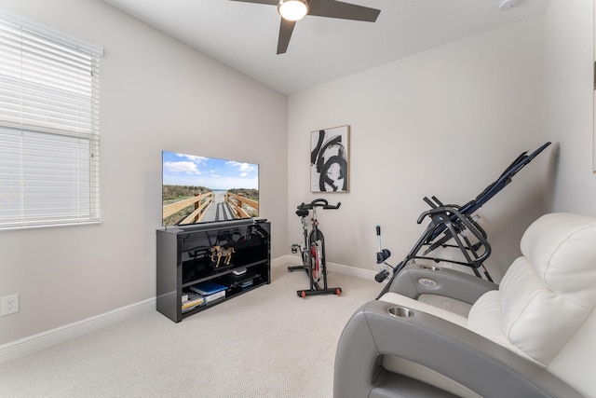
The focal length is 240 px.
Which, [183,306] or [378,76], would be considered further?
[378,76]

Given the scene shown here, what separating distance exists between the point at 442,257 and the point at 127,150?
3.28 metres

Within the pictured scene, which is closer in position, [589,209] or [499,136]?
[589,209]

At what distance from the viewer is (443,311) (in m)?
1.37

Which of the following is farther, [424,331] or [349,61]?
[349,61]

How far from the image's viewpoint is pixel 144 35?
2.26 metres

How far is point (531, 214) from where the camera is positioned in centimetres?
226

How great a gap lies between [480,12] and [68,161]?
12.0 feet

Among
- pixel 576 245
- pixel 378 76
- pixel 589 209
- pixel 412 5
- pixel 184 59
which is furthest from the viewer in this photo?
pixel 378 76

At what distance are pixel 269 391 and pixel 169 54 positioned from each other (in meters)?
2.97

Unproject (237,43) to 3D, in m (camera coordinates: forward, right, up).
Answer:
(2.54, -0.64, 1.63)

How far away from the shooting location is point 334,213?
11.3 feet

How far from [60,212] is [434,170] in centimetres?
345

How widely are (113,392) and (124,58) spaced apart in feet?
8.17

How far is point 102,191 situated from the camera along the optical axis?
202cm

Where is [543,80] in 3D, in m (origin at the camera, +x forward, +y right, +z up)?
(2.16, 2.18, 1.05)

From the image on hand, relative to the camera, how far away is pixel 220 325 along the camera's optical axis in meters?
2.03

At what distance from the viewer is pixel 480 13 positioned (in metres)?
2.14

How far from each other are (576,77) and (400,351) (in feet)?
6.44

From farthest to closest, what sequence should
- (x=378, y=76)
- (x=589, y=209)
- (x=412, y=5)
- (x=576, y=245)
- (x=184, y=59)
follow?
(x=378, y=76) > (x=184, y=59) > (x=412, y=5) > (x=589, y=209) > (x=576, y=245)

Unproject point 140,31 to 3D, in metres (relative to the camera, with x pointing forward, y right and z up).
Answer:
(2.23, -1.45, 1.54)

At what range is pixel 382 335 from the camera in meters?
0.88

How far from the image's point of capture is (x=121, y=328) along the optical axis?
1990 mm
